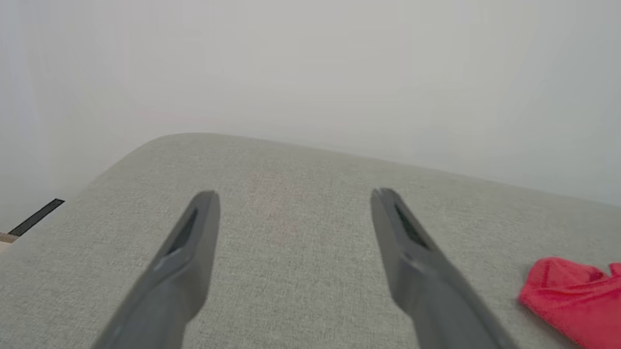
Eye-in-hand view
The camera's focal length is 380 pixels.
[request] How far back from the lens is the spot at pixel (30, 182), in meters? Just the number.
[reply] 0.768
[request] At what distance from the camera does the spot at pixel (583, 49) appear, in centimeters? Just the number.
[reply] 53.9
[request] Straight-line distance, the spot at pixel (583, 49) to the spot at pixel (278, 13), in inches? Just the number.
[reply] 17.6
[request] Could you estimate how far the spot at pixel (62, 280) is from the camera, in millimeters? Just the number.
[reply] 268
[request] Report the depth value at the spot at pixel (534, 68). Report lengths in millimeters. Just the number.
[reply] 561
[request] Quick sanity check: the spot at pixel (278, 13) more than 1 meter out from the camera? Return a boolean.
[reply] false
